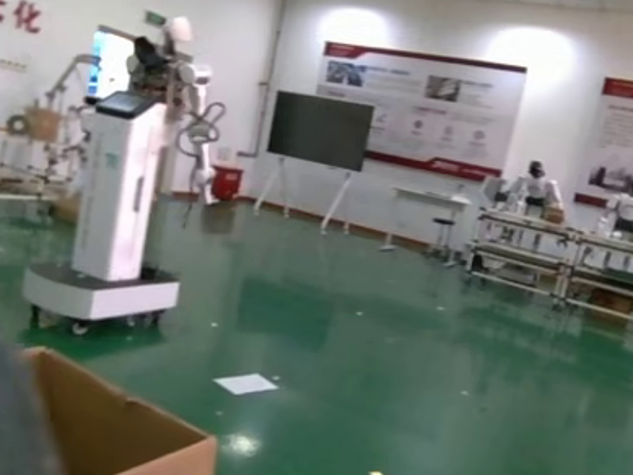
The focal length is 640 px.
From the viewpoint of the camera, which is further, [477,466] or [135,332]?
[135,332]

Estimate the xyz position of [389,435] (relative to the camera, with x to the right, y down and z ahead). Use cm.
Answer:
(31.4, 84.7, 268.0)

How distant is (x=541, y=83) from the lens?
7.028m

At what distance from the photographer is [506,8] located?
7.268 meters

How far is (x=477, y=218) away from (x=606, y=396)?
3229mm

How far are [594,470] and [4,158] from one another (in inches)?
226.18

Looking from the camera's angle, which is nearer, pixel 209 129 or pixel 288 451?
pixel 288 451

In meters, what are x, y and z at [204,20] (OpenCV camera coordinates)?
(-1.383, -2.699, 8.194)

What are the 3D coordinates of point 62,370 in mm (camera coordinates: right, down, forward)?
(-248, 131, 638)

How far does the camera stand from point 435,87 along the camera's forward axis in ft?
23.920

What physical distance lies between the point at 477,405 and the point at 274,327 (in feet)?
4.349

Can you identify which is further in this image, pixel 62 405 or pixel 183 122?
pixel 183 122

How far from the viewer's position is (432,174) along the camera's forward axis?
725.1 centimetres

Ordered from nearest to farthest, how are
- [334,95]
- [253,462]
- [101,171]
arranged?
[253,462] → [101,171] → [334,95]

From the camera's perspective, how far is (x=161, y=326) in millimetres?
3563

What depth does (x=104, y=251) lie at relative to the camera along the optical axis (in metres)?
3.275

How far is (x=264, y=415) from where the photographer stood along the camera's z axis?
265.1 centimetres

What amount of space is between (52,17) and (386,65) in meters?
3.605

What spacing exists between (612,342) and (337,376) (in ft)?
9.653

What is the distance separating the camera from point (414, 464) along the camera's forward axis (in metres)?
2.448

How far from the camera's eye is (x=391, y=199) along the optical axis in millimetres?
7288

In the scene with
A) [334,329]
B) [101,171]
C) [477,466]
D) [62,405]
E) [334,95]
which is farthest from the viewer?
[334,95]

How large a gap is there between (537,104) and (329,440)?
18.365 ft
